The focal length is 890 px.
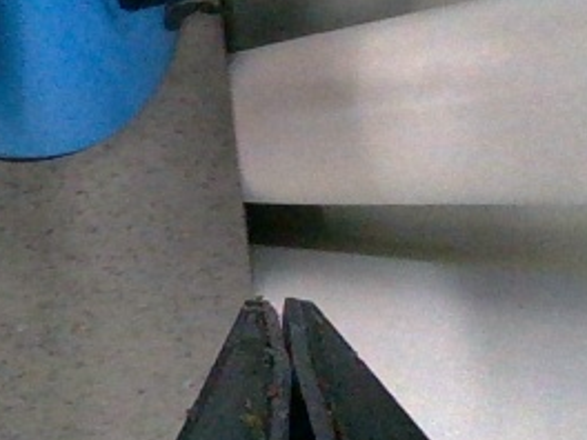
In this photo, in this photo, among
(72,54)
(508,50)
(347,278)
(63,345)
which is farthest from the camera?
(347,278)

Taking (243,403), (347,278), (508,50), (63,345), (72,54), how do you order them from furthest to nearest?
(347,278) > (63,345) > (72,54) > (508,50) > (243,403)

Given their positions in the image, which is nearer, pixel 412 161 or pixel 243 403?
pixel 243 403

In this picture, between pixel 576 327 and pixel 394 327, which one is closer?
pixel 576 327

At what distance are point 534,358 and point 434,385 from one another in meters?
0.045

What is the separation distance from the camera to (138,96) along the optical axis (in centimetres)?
36.5

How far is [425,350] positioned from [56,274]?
148 mm

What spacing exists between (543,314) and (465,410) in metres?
0.044

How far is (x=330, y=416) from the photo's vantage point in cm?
8.2

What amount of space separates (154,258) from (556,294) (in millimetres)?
166

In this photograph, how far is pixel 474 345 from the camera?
0.330 metres

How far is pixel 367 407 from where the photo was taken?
8.3cm

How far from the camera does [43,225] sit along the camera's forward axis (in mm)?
352

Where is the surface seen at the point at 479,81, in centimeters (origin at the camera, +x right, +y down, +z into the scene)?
(6.1, -4.7, 30.2)

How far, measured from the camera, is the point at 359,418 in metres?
0.081

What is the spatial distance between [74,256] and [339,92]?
5.02 inches

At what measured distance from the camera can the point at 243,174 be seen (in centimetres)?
42.4

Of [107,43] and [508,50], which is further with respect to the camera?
[107,43]

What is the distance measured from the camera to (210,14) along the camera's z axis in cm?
39.1

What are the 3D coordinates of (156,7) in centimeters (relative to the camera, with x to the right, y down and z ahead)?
(-5.6, -8.8, 35.7)

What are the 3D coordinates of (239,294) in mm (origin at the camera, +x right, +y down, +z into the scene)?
(-26, 34, 421)

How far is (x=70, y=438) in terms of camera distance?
1.187 ft

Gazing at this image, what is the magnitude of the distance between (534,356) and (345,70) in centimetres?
12.9
